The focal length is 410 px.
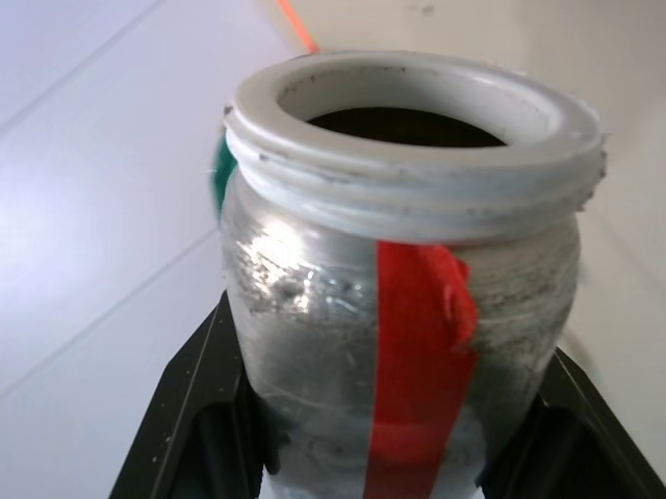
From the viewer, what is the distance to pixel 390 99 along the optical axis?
0.218 ft

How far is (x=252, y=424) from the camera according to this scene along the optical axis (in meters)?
0.065

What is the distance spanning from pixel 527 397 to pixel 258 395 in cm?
4.0

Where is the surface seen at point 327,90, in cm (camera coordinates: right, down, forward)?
(-0.1, -2.5, 6.4)

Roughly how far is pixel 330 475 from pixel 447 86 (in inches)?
2.45

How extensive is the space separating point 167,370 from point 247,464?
0.020m

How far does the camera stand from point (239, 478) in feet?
0.213

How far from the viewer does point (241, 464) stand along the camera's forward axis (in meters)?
0.064

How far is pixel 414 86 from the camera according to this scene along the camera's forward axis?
0.211ft

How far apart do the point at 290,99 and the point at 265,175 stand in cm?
1.5

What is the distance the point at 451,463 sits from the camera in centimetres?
6.1

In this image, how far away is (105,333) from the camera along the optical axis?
0.548 metres

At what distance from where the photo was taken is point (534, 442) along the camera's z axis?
0.206ft

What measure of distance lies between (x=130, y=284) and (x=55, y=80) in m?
0.336

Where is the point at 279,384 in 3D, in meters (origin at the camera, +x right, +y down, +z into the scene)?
(-0.008, 0.019, 0.058)

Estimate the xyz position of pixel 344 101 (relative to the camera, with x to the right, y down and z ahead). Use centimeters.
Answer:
(0.2, -2.4, 6.6)

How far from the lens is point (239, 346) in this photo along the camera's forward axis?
6.5cm
